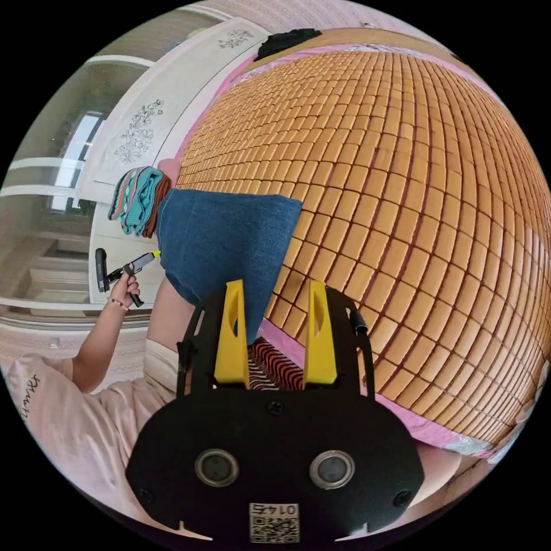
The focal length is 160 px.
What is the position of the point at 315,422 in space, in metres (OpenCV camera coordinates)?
(0.012, 0.045, 0.039)

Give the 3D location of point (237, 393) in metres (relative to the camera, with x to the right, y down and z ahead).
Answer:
(-0.014, 0.039, 0.047)

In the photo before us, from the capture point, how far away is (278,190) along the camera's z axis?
21.0cm

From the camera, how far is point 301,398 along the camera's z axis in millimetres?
46

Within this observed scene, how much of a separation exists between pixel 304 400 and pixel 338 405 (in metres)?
0.01

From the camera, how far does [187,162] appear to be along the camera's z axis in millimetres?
473

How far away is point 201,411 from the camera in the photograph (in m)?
0.04

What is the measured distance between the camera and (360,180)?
143mm

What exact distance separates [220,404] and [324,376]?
0.04 m

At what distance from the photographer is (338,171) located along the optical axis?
157 millimetres

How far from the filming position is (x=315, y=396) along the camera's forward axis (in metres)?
0.05

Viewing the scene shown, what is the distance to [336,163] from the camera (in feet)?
0.52

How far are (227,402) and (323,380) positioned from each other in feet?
0.12

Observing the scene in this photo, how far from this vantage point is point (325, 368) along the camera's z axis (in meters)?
0.06

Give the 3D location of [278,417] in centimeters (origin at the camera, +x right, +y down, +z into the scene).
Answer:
(0.0, 4.4, 4.1)
